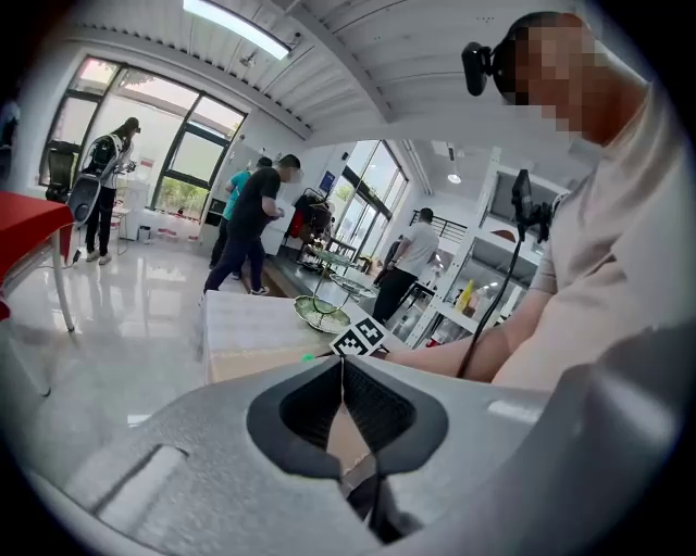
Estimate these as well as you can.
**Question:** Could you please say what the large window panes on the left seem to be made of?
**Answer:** They seem to be made of clear glass.

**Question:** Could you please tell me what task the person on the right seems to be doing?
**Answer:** The person seems to be working at a table with a hand-held gripper device.

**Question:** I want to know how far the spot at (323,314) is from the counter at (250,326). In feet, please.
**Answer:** 0.9

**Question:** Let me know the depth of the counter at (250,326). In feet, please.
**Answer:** 1.4

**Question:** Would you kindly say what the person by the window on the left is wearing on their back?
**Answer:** A backpack.

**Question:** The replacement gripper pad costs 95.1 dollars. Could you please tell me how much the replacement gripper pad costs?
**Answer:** The replacement gripper pad costs 95.1 dollars.

